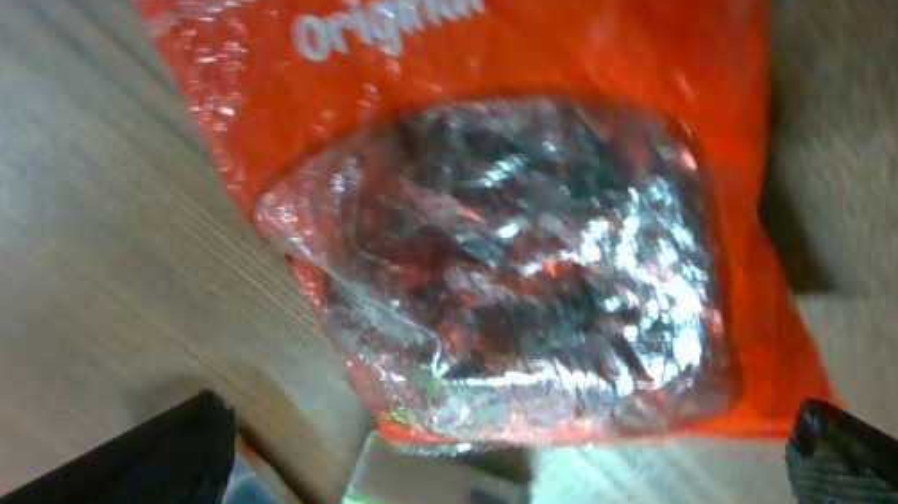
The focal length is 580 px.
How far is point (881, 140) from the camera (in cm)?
11.1
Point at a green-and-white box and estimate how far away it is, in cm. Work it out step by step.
Pixel: (426, 499)
Edge pixels: (347, 485), (530, 485)
Size in the image = 530 - 347 = 183 px
True size: about 5.6 cm
Depth = focal length * true size / size in the image = 580 * 5.6 / 183 = 17.7 cm
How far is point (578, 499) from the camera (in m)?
0.179
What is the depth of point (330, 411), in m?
0.182
